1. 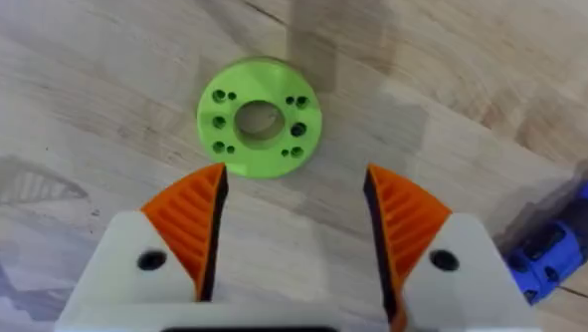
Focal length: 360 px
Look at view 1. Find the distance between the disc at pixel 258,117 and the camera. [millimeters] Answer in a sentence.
From where the picture was taken, the disc at pixel 258,117 is about 272 mm away.
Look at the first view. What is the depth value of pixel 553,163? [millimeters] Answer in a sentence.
Relative to the camera, pixel 553,163 sits at a depth of 310 mm.
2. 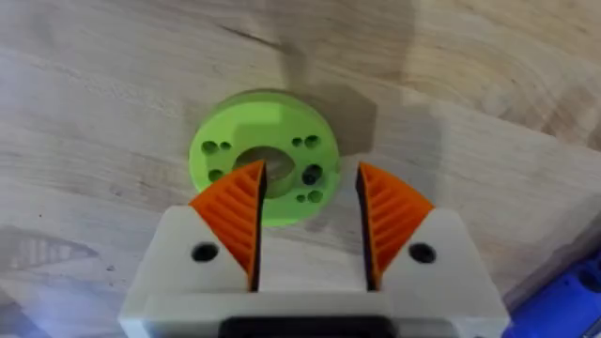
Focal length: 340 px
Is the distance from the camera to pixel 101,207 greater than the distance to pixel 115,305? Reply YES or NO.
NO
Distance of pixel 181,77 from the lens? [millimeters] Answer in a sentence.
Pixel 181,77 is at a depth of 190 mm.
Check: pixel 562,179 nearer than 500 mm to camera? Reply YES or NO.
YES
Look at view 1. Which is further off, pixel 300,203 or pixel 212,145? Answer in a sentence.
Comparing pixel 300,203 with pixel 212,145, the object at greater depth is pixel 300,203.
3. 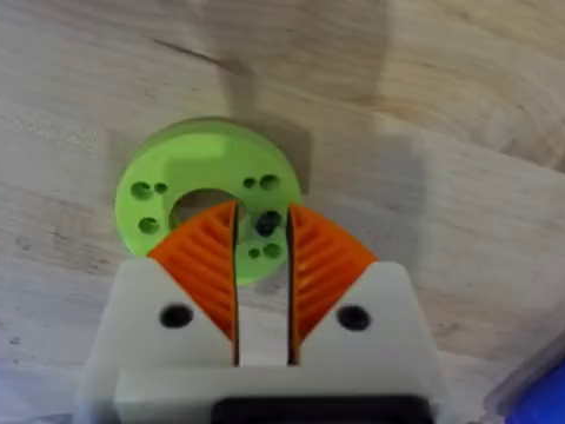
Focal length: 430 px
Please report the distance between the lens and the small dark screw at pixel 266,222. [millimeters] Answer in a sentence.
By my estimate, the small dark screw at pixel 266,222 is 214 mm from the camera.
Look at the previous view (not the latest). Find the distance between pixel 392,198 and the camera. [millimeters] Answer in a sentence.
Measured from the camera, pixel 392,198 is 150 mm away.
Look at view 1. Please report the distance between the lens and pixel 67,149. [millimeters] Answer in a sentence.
The distance from the camera to pixel 67,149 is 282 mm.
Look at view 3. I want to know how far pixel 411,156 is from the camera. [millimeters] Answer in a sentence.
Pixel 411,156 is at a depth of 215 mm.
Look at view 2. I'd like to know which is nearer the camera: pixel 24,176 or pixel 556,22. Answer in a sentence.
Measured from the camera, the closer of pixel 24,176 and pixel 556,22 is pixel 556,22.
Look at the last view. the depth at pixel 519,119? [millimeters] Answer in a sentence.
The depth of pixel 519,119 is 210 mm.
